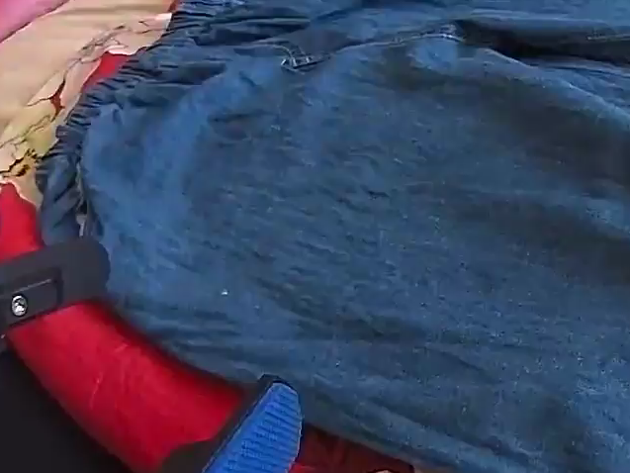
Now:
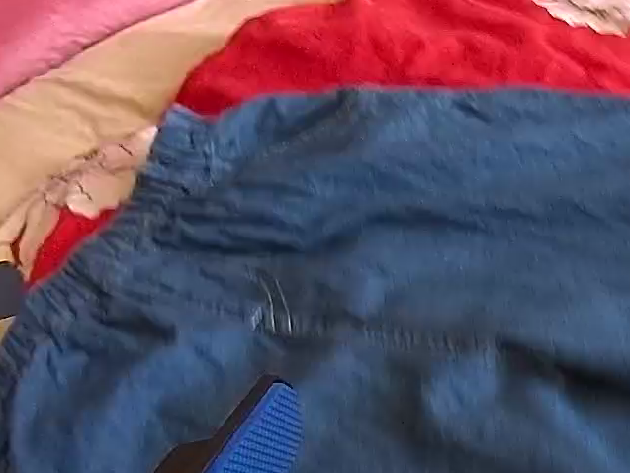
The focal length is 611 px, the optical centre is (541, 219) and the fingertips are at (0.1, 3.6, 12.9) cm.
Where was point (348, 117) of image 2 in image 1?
out of view
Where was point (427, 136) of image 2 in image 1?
out of view
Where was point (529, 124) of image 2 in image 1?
out of view
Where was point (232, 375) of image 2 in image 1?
[268, 90]
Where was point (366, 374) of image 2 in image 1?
[368, 59]
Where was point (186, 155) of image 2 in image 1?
out of view
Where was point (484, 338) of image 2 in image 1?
[446, 25]
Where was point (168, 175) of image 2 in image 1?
[199, 10]
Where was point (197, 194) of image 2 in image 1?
[225, 13]
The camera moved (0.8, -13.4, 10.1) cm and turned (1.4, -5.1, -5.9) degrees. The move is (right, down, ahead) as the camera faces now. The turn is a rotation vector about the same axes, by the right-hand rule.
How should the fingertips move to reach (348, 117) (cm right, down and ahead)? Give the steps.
Match in image 1: out of view, so can't triangulate
Depth by eye: about 30.3 cm
Right of the camera: about -10.0 cm
Down from the camera: about -5.3 cm
From the fingertips = (right, down, depth) - fingertips = (-10.0, -5.3, 30.3) - (0.1, 3.6, 12.9) = (-10.1, -8.9, 17.4) cm
If I closed now, would that point be between the fingertips? no
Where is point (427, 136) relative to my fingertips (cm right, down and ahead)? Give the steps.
Match in image 1: out of view, so can't triangulate
Depth by eye: about 29.3 cm
Right of the camera: about -5.6 cm
Down from the camera: about -4.1 cm
From the fingertips = (right, down, depth) - fingertips = (-5.6, -4.1, 29.3) - (0.1, 3.6, 12.9) = (-5.7, -7.7, 16.4) cm
If I closed now, would that point be between the fingertips? no
